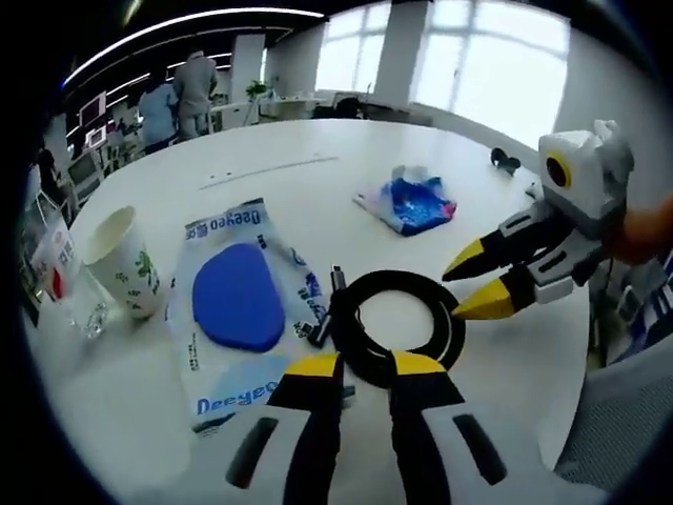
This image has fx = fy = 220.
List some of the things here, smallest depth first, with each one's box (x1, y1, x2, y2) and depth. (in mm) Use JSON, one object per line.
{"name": "coiled black cable", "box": [329, 270, 465, 388], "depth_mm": 139}
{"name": "blue oval sponge", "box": [192, 244, 285, 352], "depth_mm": 152}
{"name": "blue plastic wrapper", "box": [353, 166, 456, 237], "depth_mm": 302}
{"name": "green potted plant", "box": [246, 80, 268, 101], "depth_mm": 2333}

